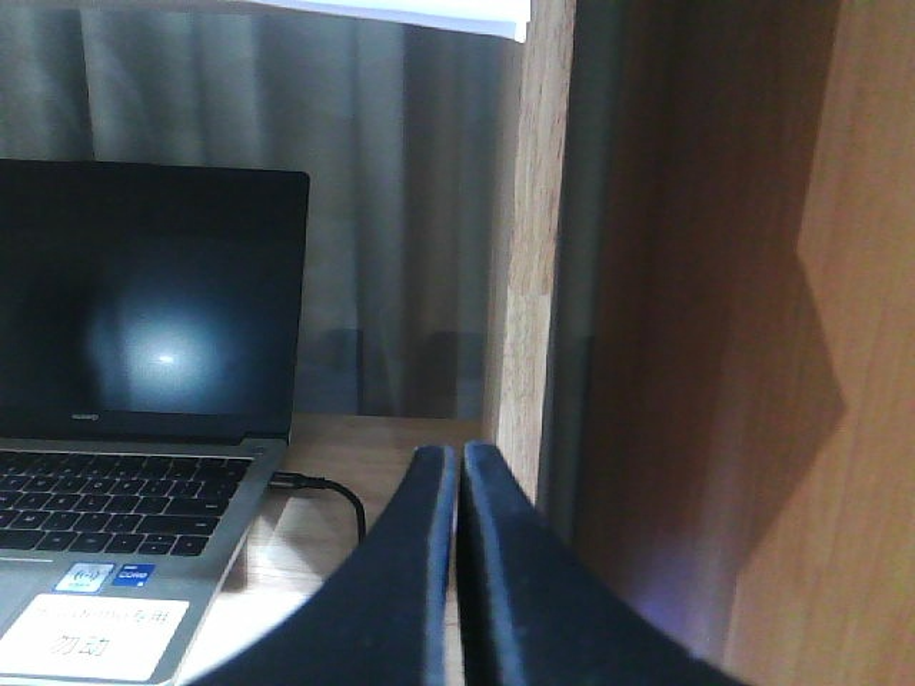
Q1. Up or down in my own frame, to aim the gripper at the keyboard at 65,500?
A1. Down.

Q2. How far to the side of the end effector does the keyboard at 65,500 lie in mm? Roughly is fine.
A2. 242 mm to the left.

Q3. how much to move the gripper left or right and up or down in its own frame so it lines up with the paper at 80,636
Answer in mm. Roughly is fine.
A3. 177 mm to the left / 193 mm down.

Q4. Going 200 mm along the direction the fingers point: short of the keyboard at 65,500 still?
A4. Yes.

